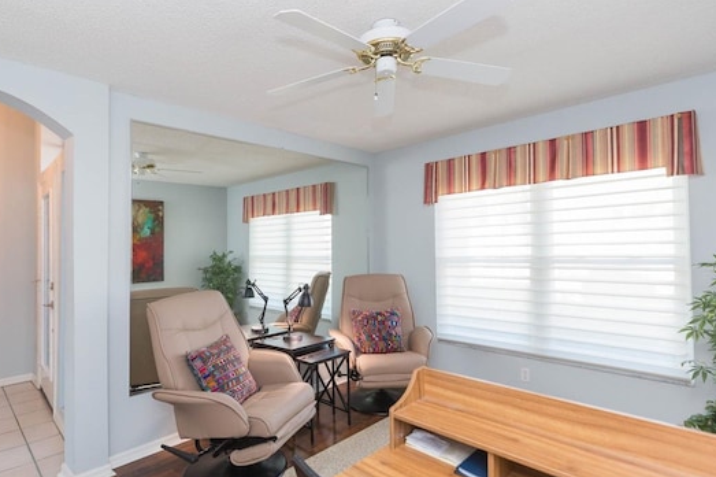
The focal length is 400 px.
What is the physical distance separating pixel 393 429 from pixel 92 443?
2.04m

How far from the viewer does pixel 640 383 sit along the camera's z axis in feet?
9.63

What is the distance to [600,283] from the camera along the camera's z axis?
10.3ft

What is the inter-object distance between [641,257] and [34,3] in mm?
3833

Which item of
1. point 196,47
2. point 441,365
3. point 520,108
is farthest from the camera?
point 441,365

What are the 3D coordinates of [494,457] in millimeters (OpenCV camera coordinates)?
(411, 664, 1226)

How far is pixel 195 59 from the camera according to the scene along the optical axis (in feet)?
7.22

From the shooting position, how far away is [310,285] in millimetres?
3830

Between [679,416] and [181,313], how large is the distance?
3.38m

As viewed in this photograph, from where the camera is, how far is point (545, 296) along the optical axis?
11.1 ft

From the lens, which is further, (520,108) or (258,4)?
(520,108)

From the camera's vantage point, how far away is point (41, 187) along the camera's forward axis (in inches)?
149

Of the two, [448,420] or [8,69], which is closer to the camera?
[448,420]

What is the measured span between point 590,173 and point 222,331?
2937 millimetres

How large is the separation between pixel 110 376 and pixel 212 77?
2.04m

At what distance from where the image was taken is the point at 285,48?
6.92 ft

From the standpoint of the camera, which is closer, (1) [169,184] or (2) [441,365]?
(1) [169,184]

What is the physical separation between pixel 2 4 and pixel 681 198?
399cm

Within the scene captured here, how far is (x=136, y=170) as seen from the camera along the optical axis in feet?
8.91

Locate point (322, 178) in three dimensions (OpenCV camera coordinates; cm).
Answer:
(-39, -62, 412)

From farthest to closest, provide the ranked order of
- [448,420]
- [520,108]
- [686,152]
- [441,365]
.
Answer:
[441,365] → [520,108] → [686,152] → [448,420]

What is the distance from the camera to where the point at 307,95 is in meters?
2.77

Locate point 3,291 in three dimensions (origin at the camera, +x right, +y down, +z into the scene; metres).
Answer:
(-3.65, 0.54, 3.80)
